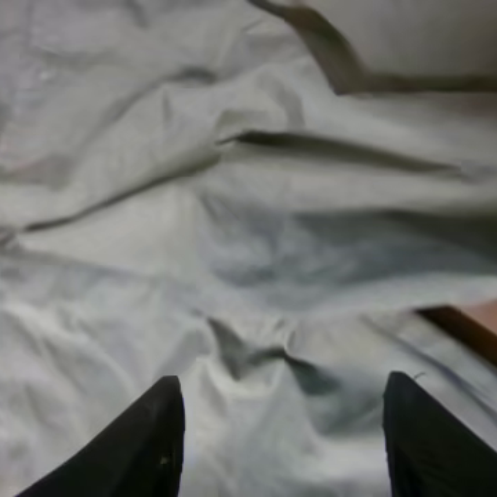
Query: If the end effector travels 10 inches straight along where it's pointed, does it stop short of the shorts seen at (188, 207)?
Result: No
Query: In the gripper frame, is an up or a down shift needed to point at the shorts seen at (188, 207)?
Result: Down
